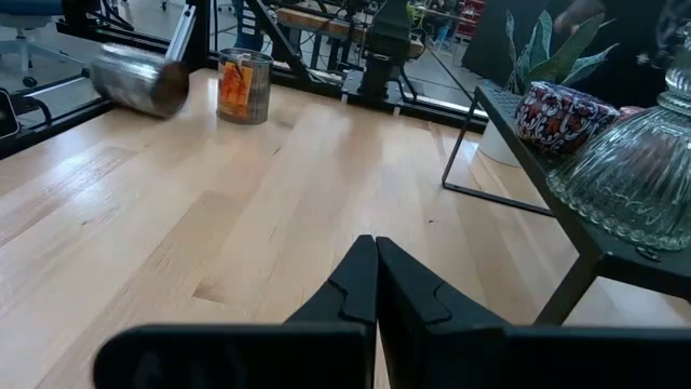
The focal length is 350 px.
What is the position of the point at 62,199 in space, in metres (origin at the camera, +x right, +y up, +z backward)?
(-0.243, -0.003, -0.296)

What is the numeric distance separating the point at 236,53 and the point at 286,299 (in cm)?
36.6

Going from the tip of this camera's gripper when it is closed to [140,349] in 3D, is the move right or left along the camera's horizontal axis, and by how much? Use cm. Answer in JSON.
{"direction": "left", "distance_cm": 3.0}

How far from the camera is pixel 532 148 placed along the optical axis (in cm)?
26.6

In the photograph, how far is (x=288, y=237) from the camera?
322mm

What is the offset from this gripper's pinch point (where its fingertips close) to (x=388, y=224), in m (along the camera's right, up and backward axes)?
(0.034, -0.012, -0.265)

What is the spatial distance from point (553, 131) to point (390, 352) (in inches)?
9.81

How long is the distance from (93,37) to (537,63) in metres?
0.835

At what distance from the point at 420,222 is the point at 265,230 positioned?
0.173 m

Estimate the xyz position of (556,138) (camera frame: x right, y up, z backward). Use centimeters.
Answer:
(16.0, 4.3, -26.4)

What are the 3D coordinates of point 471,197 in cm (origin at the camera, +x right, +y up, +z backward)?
(16.8, -0.2, -47.1)

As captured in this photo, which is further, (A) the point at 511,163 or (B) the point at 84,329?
(A) the point at 511,163

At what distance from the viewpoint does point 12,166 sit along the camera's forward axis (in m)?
0.316

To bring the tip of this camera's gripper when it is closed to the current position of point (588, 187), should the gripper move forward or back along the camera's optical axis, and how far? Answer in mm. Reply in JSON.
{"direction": "forward", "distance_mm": 76}

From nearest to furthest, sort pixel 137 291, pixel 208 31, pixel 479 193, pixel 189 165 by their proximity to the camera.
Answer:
pixel 137 291 → pixel 189 165 → pixel 479 193 → pixel 208 31

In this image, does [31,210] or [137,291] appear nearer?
[137,291]

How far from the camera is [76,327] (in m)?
0.210

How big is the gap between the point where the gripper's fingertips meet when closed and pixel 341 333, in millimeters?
76

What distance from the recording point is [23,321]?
206 mm

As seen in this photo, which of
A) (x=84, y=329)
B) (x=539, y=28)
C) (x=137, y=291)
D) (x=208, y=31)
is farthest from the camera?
(x=208, y=31)

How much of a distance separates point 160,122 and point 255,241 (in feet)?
0.826

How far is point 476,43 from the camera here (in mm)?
2417

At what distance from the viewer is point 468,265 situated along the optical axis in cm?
34.6

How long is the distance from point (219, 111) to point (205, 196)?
206mm

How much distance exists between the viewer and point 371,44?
25.21 inches

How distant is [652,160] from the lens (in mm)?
177

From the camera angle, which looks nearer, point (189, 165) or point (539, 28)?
point (189, 165)
